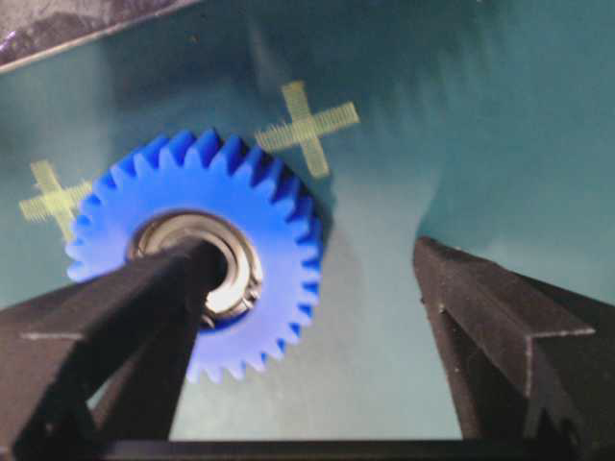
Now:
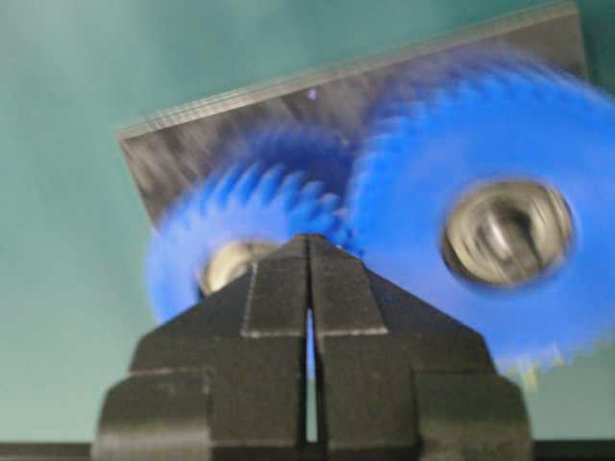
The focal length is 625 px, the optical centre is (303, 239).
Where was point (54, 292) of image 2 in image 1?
out of view
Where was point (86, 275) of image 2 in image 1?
out of view
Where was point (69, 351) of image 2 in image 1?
out of view
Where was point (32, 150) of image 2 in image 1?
out of view
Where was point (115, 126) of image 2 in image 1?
out of view
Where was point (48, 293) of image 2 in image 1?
out of view
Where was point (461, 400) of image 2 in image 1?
on the gripper
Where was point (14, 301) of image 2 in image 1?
out of view
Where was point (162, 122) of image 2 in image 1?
out of view
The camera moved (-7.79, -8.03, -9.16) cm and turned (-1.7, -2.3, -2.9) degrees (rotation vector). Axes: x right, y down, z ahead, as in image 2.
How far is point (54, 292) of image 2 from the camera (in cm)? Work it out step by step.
In image 1: out of view, so can't triangulate
Depth ~ 25.5 cm
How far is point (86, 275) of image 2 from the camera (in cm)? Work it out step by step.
In image 1: out of view, so can't triangulate
Depth ~ 25.0 cm
